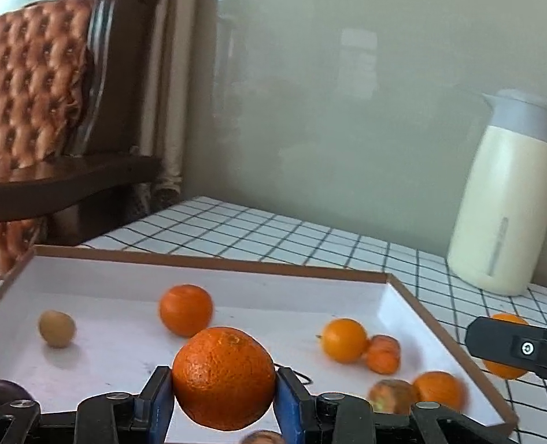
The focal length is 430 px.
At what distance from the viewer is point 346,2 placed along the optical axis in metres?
0.647

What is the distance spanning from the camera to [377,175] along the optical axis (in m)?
0.690

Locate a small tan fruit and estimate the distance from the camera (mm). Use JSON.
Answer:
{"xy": [56, 328], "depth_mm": 269}

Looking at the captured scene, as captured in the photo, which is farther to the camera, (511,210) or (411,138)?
(411,138)

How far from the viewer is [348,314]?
39.9 cm

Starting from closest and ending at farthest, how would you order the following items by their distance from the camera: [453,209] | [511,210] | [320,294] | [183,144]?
[320,294]
[511,210]
[453,209]
[183,144]

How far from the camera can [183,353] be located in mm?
136

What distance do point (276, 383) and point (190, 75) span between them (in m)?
0.714

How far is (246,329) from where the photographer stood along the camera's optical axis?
1.140 ft

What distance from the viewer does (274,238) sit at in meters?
0.599

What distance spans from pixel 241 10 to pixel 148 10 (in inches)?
6.34

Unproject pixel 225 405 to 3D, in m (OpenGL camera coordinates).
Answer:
(-0.014, -0.057, -0.125)

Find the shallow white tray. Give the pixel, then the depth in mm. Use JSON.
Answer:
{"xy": [399, 305], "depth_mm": 375}

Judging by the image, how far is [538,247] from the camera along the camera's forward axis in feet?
1.717

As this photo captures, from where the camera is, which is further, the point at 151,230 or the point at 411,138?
the point at 411,138

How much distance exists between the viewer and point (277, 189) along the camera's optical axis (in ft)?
2.459

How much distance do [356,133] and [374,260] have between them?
22.5 cm

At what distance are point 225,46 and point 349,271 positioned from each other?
51.0 centimetres

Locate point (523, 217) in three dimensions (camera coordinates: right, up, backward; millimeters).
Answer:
(328, 15, -500)
